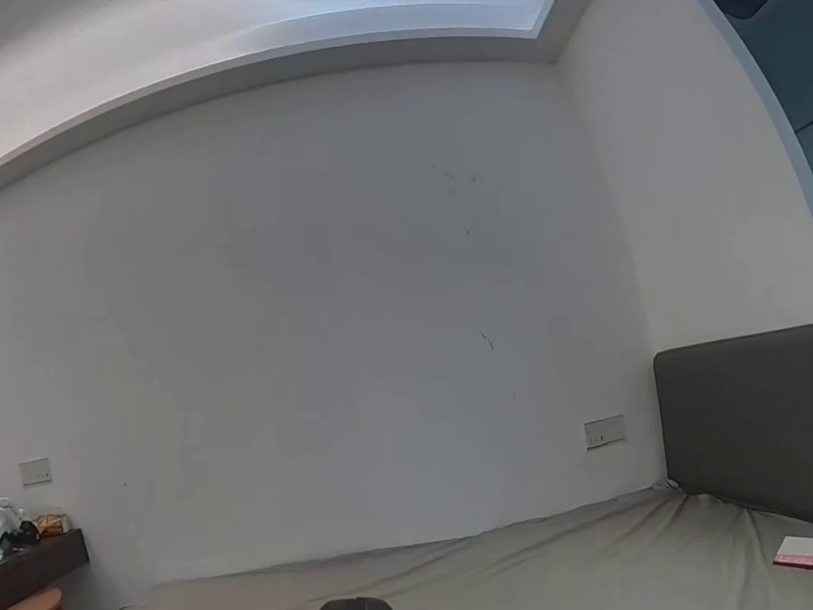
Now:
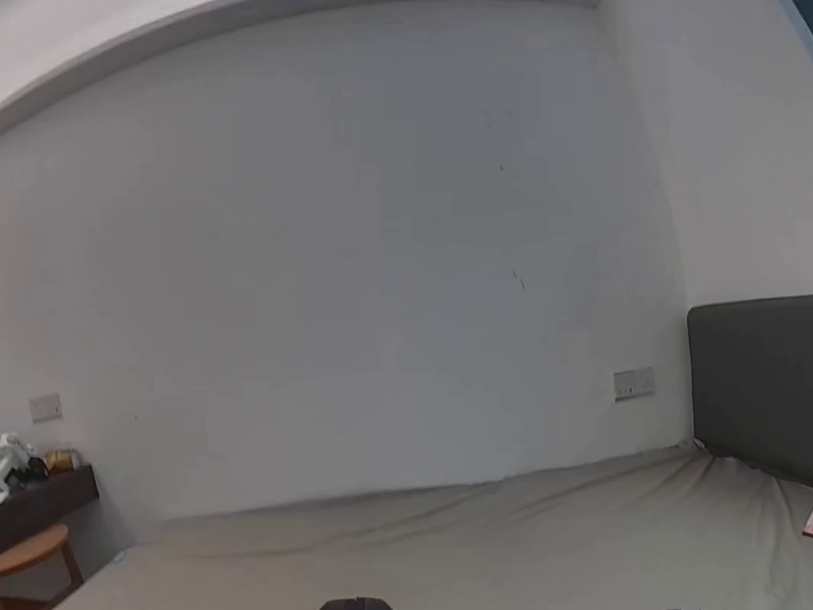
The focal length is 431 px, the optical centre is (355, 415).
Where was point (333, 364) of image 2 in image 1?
[313, 431]
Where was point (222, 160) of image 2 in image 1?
[202, 233]
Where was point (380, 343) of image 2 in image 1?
[357, 409]
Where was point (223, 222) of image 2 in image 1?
[204, 295]
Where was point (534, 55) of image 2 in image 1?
[496, 119]
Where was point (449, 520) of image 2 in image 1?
[429, 576]
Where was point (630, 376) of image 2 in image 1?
[601, 424]
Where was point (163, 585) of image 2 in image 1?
out of view
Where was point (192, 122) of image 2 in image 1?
[174, 196]
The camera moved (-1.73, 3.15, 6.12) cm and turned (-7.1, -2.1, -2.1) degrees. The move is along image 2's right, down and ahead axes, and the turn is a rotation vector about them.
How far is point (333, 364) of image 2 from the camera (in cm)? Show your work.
Same point in image 1: (313, 431)
Lens distortion: small
Corrected for the turn = (313, 431) rotated by (7.1, 2.1, 2.1) degrees = (329, 376)
Parallax in y = 376 - 364 = 12 px
Pixels from centre = 376 - 415 = -39 px
Depth = (focal length · move down - pixels from centre · move ahead) / parallax = (431 · 3.15 - (-39) · 6.12) / 12 = (1357.65 - (-238.68)) / 12 = 1596.33 / 12 = 133.0 cm
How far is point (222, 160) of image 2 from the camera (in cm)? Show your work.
Same point in image 1: (202, 233)
Lens distortion: too large to triangulate
Depth by eye ≈ 127.9 cm
